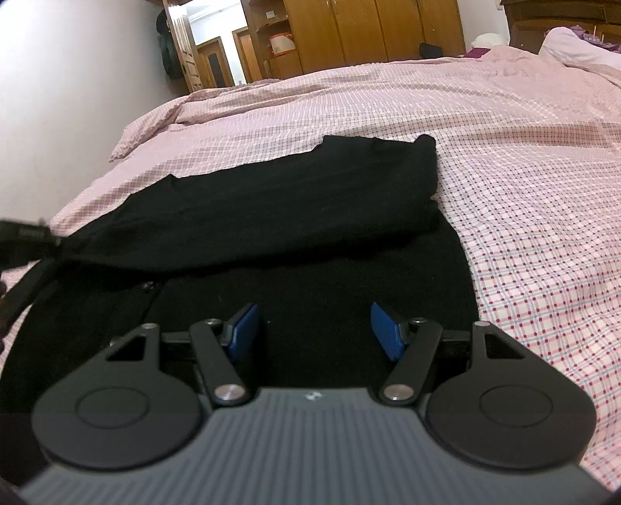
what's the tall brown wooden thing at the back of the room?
It's a wooden cupboard.
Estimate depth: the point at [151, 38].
82.2 in
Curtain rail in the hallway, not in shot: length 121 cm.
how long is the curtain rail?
121 cm
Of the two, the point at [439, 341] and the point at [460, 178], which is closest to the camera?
the point at [439, 341]
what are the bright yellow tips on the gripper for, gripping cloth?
The tips are blue, not yellow.
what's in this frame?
A gripper is over a bed with a black garment lying on a pink checked cover, with wooden cupboards in the background.
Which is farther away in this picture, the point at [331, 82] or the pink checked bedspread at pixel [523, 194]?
the point at [331, 82]
